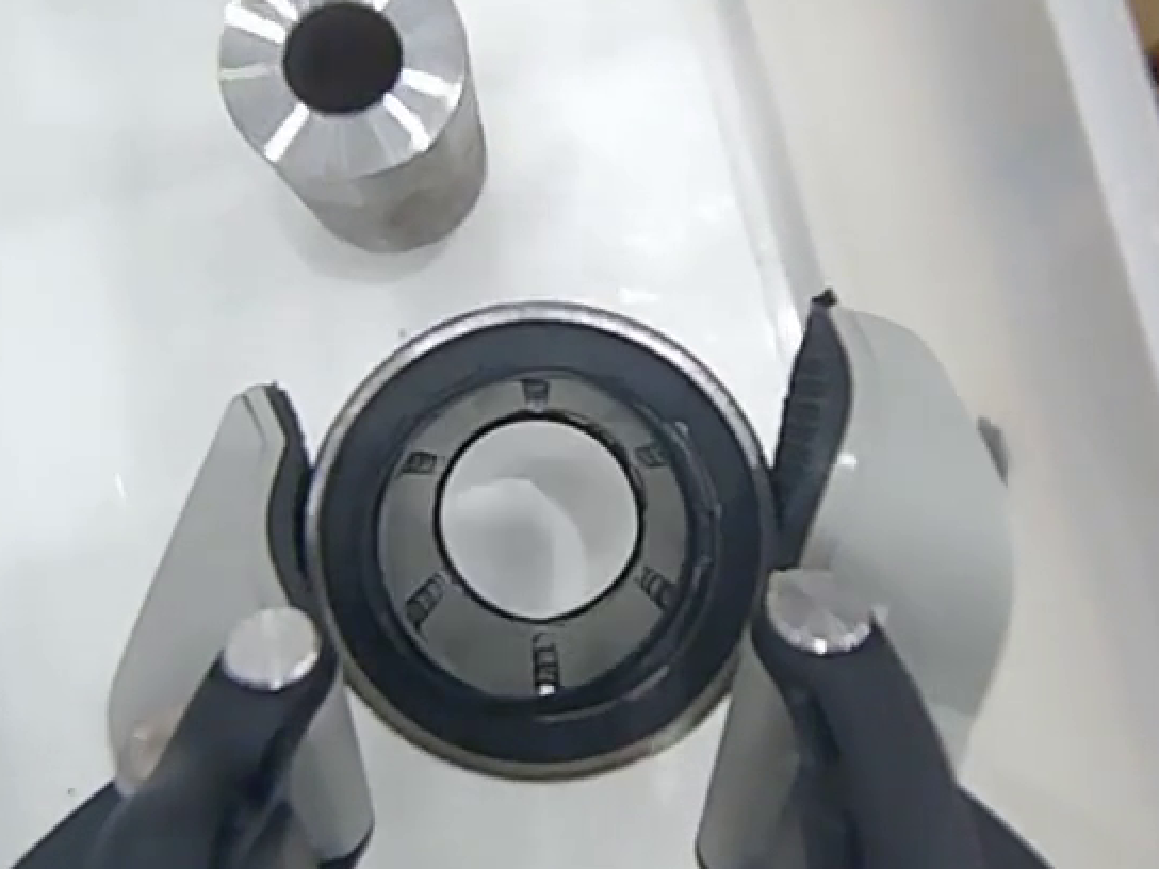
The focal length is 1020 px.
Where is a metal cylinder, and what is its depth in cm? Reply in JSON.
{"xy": [350, 103], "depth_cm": 15.2}
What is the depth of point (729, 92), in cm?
20.5
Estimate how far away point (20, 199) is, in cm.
20.1
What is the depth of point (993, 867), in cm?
7.8
